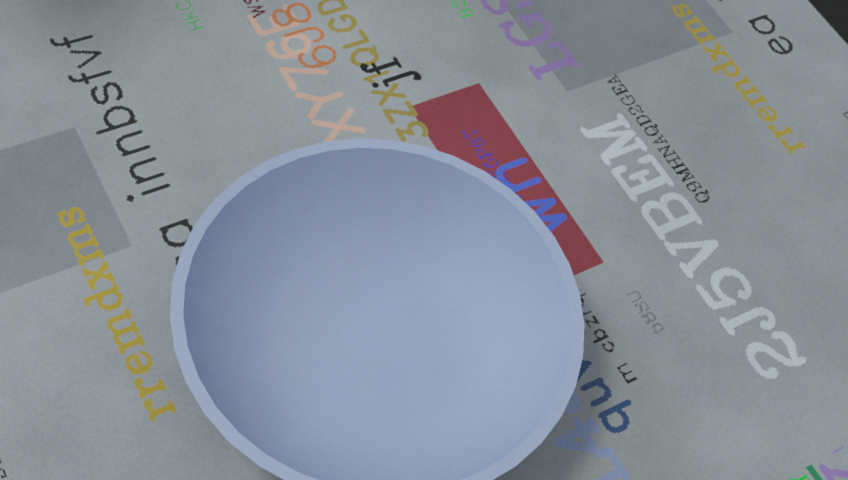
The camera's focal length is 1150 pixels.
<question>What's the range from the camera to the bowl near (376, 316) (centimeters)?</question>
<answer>I'd estimate 29.4 centimetres.</answer>
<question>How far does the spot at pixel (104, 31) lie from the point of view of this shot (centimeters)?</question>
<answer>Estimated at 33.6 centimetres.</answer>
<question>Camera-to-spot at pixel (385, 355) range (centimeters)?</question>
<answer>Its depth is about 28.9 centimetres.</answer>
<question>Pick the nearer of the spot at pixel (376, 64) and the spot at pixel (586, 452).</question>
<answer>Going with the spot at pixel (586, 452).</answer>
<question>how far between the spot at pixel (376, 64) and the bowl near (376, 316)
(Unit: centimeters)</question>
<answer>~8.9 centimetres</answer>
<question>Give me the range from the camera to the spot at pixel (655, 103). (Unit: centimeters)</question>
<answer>The spot at pixel (655, 103) sits about 35.4 centimetres away.</answer>
